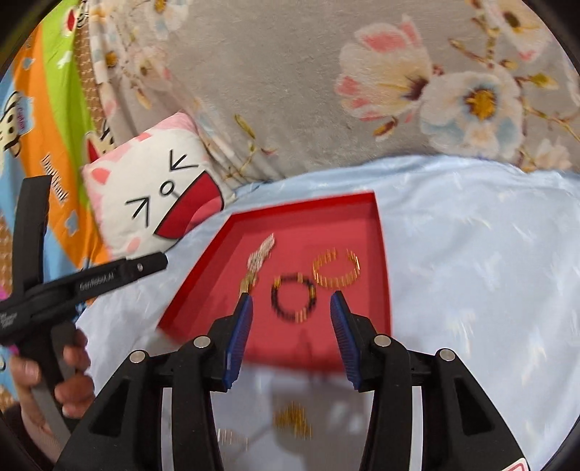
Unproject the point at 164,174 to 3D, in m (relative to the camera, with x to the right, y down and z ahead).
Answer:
(-0.282, -0.154, 0.428)

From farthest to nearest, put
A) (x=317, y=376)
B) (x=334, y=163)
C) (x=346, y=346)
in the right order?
1. (x=334, y=163)
2. (x=317, y=376)
3. (x=346, y=346)

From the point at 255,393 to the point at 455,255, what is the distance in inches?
10.55

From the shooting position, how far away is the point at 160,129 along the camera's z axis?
45.6cm

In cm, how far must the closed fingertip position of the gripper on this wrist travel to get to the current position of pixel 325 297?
12.5

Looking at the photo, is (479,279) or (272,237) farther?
(272,237)

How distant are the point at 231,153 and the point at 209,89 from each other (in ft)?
0.590

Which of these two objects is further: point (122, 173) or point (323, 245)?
point (122, 173)

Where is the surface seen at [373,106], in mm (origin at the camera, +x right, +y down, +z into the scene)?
(143, -240, 321)

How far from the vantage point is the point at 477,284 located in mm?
181

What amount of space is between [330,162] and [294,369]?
40.1 cm

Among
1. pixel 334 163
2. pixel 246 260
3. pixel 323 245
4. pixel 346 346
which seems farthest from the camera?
pixel 334 163

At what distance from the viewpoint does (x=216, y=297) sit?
0.299 meters

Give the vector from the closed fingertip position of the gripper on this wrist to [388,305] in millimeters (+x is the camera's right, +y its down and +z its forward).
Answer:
(78, 14, 38)

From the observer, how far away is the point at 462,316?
0.543 ft

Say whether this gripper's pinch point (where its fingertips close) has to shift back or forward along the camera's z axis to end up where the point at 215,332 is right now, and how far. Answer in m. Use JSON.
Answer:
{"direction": "back", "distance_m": 0.042}

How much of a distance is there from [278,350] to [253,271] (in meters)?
0.126

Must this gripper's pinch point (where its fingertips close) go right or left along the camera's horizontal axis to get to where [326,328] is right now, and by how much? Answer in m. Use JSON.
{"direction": "right", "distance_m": 0.034}

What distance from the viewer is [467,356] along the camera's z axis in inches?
5.31

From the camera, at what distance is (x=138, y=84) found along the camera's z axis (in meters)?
0.407

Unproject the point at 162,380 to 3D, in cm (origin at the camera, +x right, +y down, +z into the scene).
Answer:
(-4.8, 5.1, 6.2)

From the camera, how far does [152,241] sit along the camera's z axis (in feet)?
1.406

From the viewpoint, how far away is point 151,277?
0.396 meters

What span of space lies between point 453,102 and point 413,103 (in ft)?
0.250

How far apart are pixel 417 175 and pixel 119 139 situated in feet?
2.507

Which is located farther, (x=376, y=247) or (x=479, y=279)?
(x=376, y=247)

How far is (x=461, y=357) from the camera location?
0.450 ft
